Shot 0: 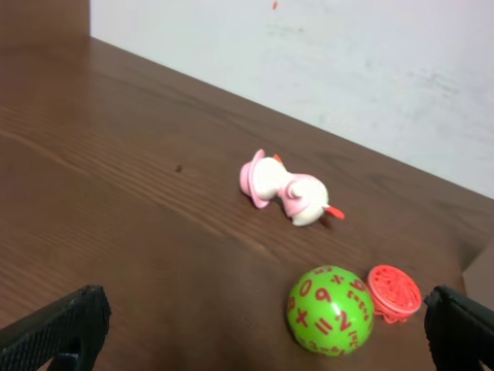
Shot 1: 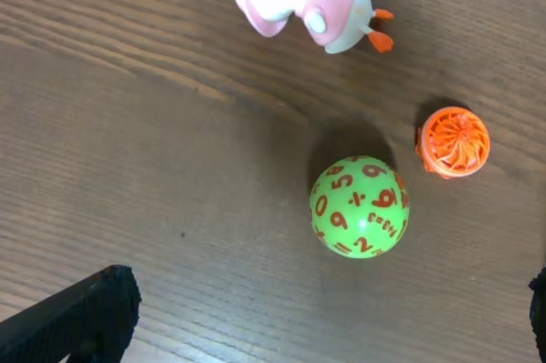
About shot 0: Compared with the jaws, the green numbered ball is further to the right in the image.
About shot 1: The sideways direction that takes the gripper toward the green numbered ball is right.
